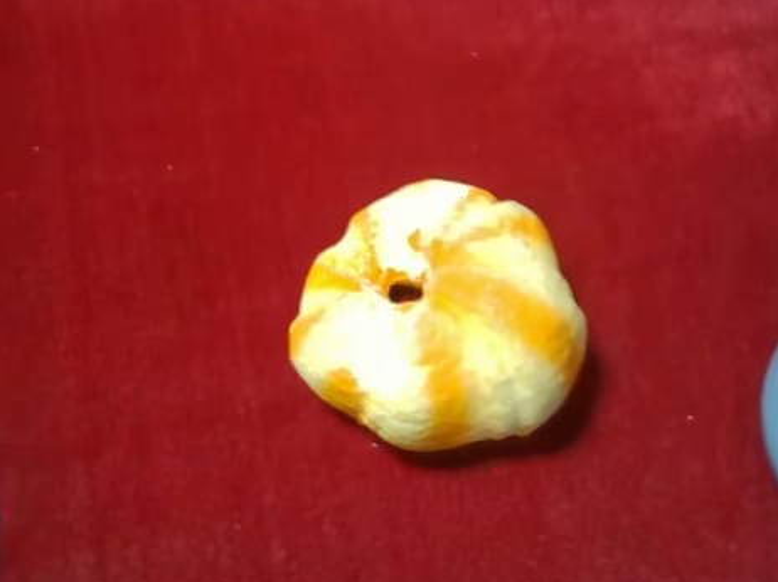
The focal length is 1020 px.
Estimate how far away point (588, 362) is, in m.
0.390
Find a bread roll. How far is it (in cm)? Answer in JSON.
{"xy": [438, 337], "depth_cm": 34.5}
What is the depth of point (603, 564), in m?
0.351
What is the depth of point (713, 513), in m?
0.361
